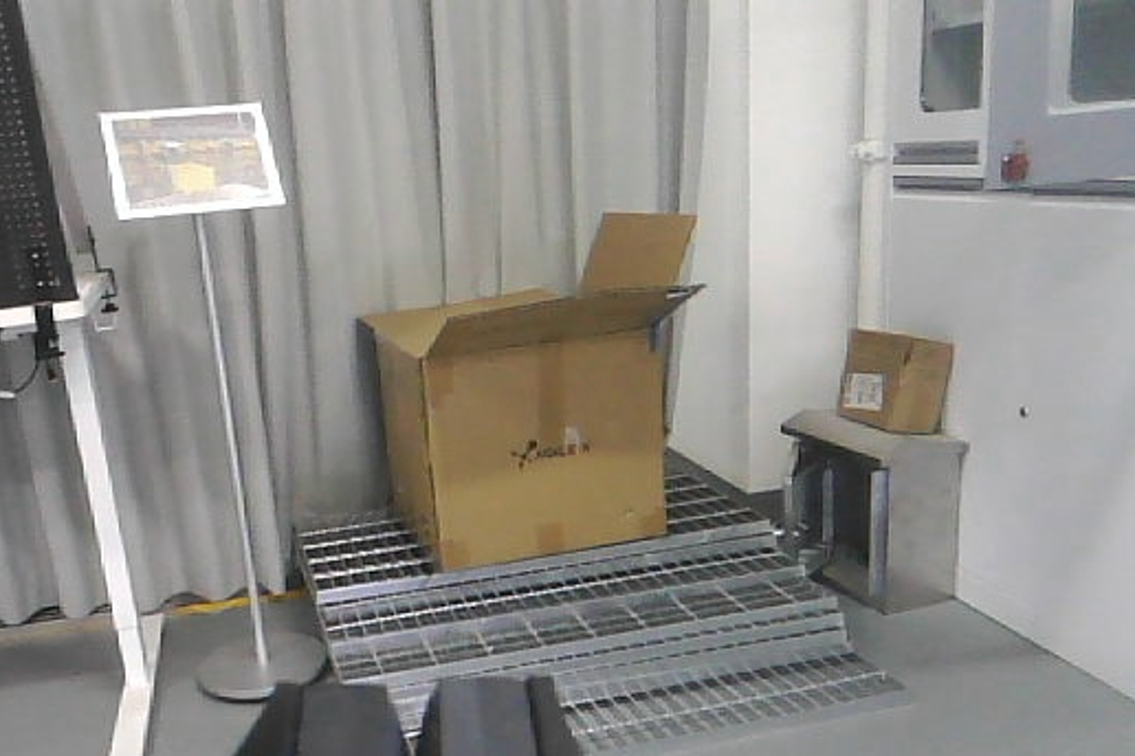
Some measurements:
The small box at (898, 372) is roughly 0.2 m across.
